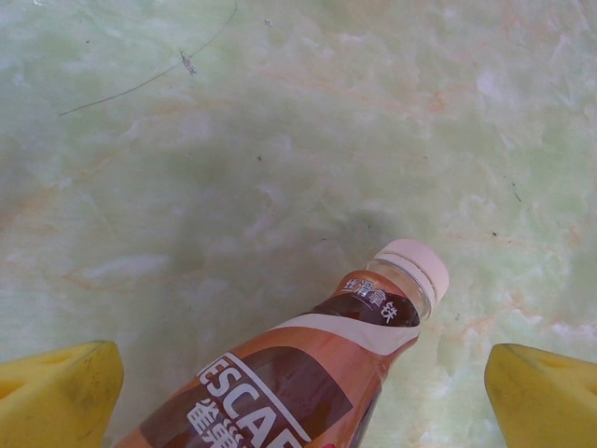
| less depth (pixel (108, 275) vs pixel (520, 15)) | pixel (108, 275) |
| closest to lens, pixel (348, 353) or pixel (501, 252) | pixel (348, 353) |
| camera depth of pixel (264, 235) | 16 cm |
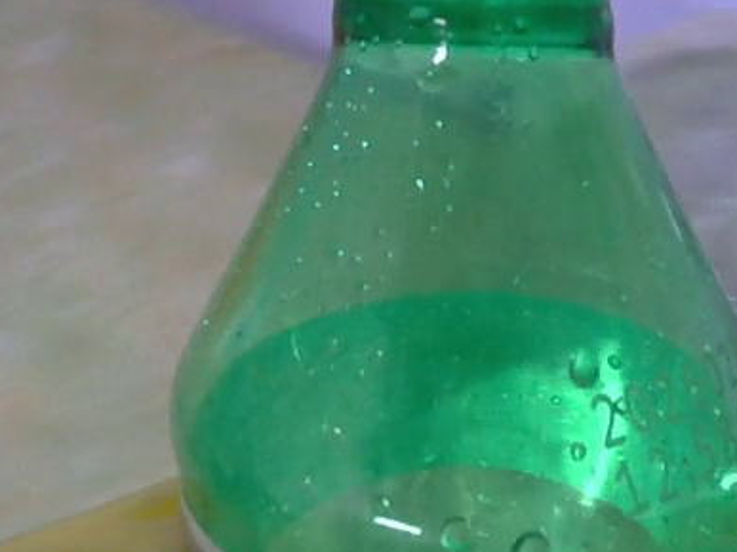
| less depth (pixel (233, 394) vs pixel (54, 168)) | pixel (233, 394) |
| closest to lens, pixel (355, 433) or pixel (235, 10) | pixel (355, 433) |
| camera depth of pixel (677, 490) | 6 cm |
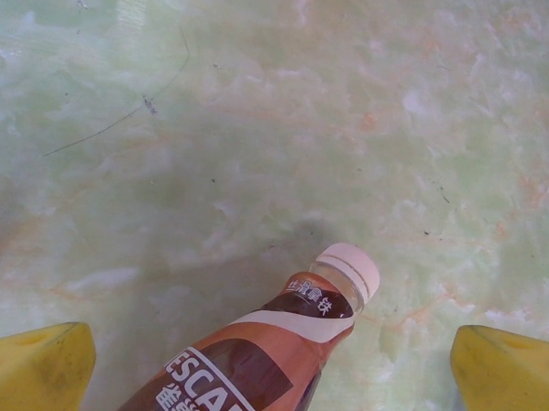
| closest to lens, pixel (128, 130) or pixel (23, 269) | pixel (23, 269) |
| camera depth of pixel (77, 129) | 17 cm |
